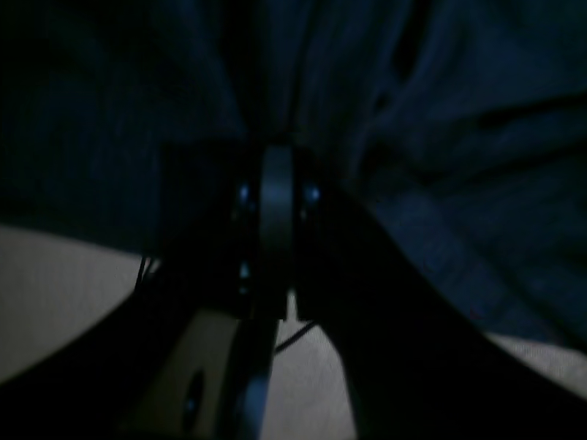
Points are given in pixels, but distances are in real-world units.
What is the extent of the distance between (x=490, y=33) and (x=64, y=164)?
0.420 feet

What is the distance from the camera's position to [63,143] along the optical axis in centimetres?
12.2

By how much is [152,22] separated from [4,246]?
117.5 cm

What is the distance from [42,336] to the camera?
113.6cm

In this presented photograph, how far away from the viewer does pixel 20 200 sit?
13.0 centimetres

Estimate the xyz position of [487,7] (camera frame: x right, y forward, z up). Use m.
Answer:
(0.048, 0.099, 0.053)

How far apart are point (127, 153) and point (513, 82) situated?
0.365 feet

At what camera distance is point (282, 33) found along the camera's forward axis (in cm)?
10.4

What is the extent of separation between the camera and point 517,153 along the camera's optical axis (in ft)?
0.357

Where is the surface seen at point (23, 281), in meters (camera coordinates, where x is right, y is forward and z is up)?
(-0.732, 1.066, -0.165)

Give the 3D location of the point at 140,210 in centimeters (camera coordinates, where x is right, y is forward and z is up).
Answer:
(-5.0, 13.1, 0.3)

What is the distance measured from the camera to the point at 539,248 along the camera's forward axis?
124 millimetres

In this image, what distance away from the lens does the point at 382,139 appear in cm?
10.9

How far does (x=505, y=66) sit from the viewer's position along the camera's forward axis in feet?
0.334

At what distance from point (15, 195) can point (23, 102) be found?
31 mm

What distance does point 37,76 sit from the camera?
117mm

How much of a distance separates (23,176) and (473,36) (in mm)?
138

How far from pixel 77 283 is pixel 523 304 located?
3.767 feet
